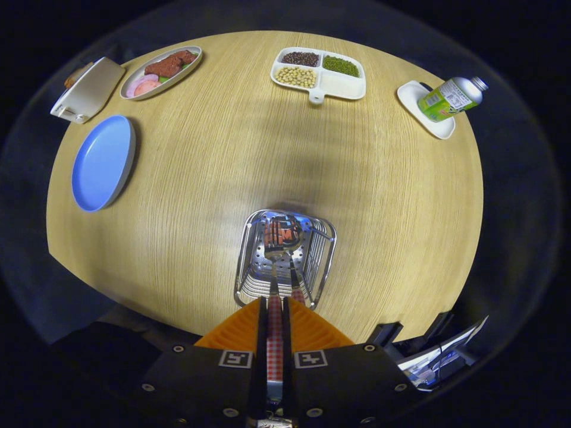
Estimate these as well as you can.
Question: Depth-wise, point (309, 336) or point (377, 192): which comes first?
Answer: Point (309, 336).

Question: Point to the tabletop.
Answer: (224, 172)

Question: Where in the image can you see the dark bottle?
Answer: Not found.

